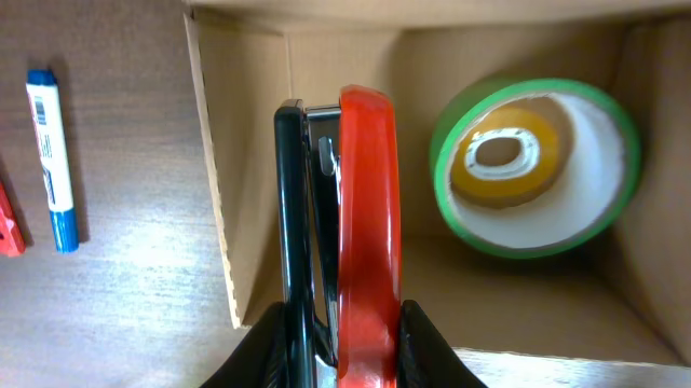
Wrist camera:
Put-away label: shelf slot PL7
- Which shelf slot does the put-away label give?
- The label gives shelf slot PL7.
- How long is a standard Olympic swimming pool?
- A standard Olympic swimming pool is 50 metres long.
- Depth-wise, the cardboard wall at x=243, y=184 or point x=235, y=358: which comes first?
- That's point x=235, y=358.
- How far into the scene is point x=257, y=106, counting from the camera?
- I'd say 17.2 cm.
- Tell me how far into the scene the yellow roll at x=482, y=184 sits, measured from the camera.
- It's 20.9 cm away.
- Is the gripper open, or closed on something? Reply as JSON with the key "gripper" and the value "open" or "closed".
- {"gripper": "closed"}
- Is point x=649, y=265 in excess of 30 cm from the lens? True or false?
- False
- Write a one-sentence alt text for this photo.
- A gripper holds a red and black object over a cardboard box with a green roll of tape inside, on a wooden surface with a blue and white marker to the left.
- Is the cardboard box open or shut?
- The cardboard box is open.
